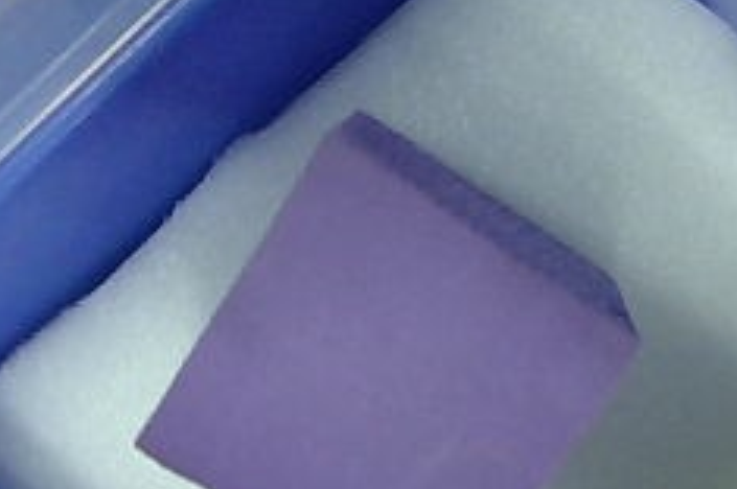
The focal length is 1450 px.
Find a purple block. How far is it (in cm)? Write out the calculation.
Position in the image: (406, 355)
Edges: (243, 274), (549, 475)
Span in the image = √((549 - 243)² + (475 - 274)²) = 366 px
Actual span ≈ 5.9 cm
Distance = focal length × actual span / span in the image = 1450 × 5.9 / 366 = 23.4 cm
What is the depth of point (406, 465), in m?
0.234
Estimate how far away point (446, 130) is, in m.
0.288
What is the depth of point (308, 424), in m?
0.234
